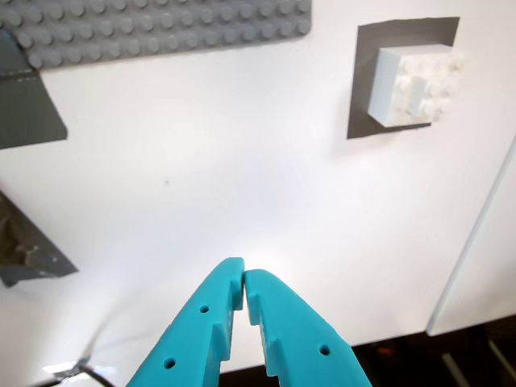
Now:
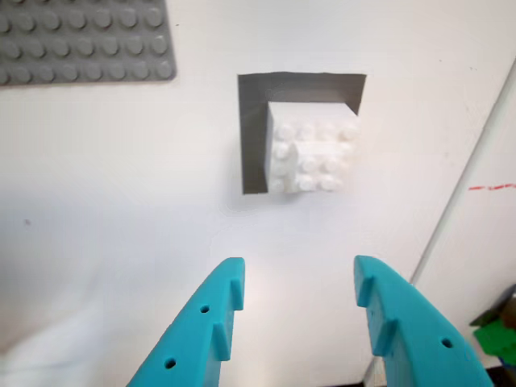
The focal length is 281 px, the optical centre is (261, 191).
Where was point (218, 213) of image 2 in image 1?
[323, 160]
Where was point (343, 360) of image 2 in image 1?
[413, 306]
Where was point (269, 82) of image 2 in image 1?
[382, 30]
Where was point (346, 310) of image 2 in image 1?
[421, 251]
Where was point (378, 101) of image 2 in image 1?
[467, 40]
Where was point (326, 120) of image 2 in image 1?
[442, 52]
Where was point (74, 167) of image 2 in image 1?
[213, 126]
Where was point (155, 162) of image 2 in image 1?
[278, 115]
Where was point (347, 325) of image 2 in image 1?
[420, 267]
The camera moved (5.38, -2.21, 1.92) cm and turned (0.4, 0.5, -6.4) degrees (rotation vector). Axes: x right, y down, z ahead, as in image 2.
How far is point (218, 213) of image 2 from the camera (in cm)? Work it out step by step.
In image 1: (323, 160)
Lens distortion: small
Without the rotation = (323, 160) rotated by (-0.4, -0.5, 6.4) degrees = (323, 169)
Disparity in x = 323 − 218 = 105 px
Pixels from centre = 323 − 261 = 62 px
Depth = (focal length × move right − pixels from centre × move ahead) / disparity = (281 × 5.38 − 62 × 1.92) / 105 = (1511.78 − 119.04) / 105 = 1392.74 / 105 = 13.3 cm
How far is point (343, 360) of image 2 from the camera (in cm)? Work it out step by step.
In image 1: (413, 306)
Lens distortion: small
Without the rotation = (413, 306) rotated by (-0.4, -0.5, 6.4) degrees = (396, 324)
Disparity in x = 396 − 343 = 53 px
Pixels from centre = 396 − 261 = 135 px
Depth = (focal length × move right − pixels from centre × move ahead) / disparity = (281 × 5.38 − 135 × 1.92) / 53 = (1511.78 − 259.2) / 53 = 1252.58 / 53 = 23.6 cm
